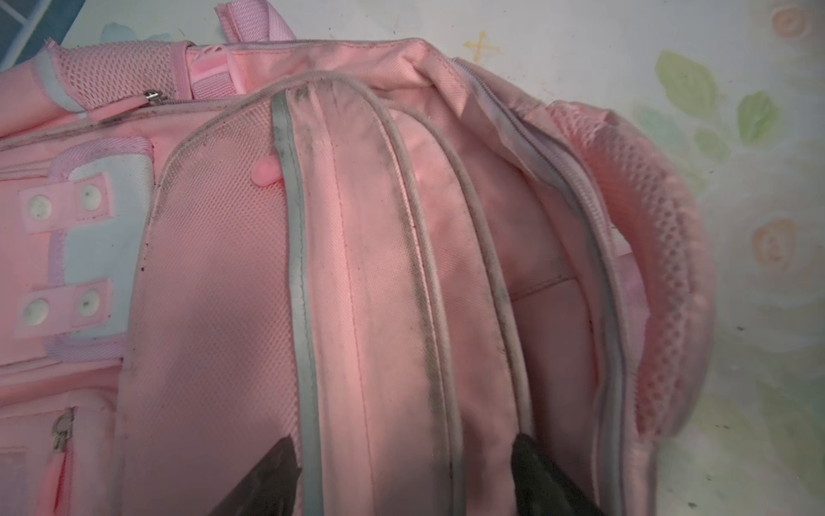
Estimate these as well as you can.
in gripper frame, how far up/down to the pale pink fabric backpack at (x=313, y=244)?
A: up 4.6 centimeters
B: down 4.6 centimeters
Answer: A
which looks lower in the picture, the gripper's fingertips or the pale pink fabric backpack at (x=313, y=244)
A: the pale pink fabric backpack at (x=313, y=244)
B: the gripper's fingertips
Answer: B
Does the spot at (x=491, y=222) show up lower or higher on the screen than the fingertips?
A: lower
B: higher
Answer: B
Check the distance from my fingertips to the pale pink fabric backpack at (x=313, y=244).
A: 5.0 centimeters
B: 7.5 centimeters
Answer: B
